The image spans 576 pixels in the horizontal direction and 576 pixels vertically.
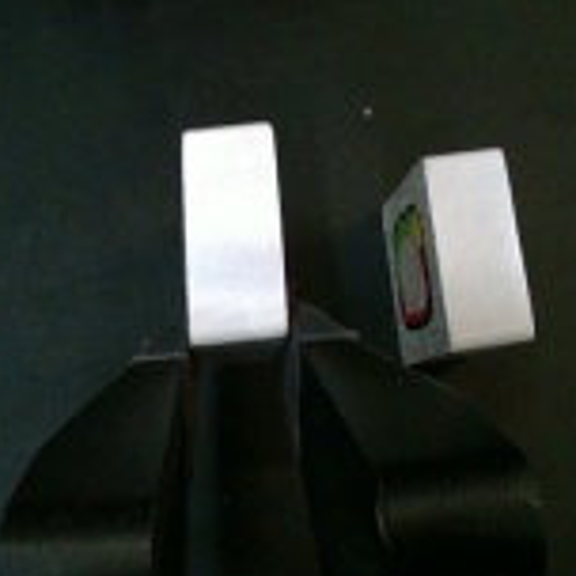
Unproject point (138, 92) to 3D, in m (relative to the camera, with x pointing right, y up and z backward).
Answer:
(-0.048, 0.047, -0.183)

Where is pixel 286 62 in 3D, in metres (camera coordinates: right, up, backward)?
(-0.001, 0.055, -0.190)

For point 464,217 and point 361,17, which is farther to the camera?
point 361,17

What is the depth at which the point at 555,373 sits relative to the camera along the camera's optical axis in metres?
0.189

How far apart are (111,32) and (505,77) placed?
0.421 feet

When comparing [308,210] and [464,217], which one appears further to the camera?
[308,210]

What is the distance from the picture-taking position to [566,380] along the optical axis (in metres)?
0.189

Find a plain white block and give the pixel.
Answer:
(233, 236)

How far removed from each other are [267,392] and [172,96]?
75mm

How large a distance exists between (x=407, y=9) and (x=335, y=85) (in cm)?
3.2

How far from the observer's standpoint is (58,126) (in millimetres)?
180

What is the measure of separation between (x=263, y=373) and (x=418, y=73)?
0.088 metres

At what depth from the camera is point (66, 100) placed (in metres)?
0.181

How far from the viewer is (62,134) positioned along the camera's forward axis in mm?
179

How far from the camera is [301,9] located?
0.192 m

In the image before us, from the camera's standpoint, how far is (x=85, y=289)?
0.175 metres

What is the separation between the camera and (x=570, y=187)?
195 millimetres
